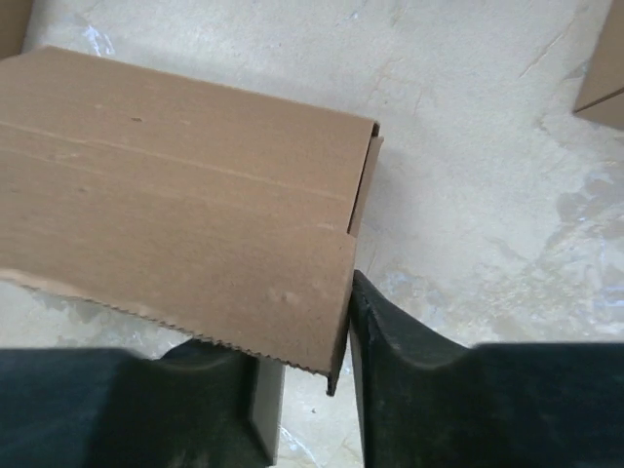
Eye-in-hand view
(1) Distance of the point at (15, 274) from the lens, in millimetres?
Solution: It's about 96 millimetres away.
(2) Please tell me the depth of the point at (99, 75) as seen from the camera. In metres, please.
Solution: Looks like 0.173 metres.
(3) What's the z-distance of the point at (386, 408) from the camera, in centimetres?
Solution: Approximately 6.1 centimetres.
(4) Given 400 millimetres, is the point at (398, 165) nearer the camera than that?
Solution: Yes
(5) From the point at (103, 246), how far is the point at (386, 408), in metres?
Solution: The distance is about 0.087 metres.
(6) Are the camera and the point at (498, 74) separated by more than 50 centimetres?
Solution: No
